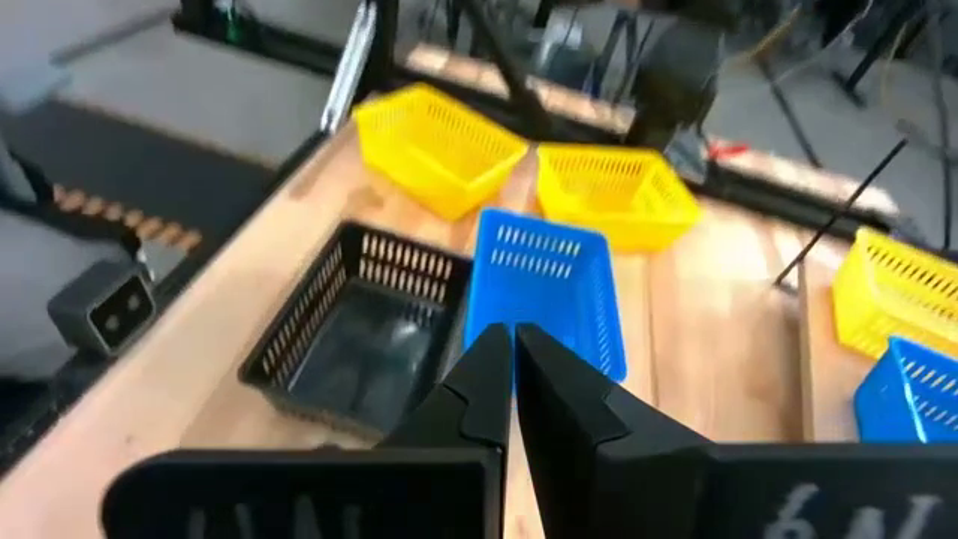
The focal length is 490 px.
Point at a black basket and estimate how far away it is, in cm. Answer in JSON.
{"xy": [345, 364], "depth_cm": 34.6}
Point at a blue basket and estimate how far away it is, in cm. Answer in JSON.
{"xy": [544, 283], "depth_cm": 44.4}
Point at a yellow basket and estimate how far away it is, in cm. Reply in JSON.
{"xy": [443, 151], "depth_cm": 56.0}
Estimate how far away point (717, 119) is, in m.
2.750
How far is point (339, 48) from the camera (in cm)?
63.0
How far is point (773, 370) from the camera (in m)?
0.428
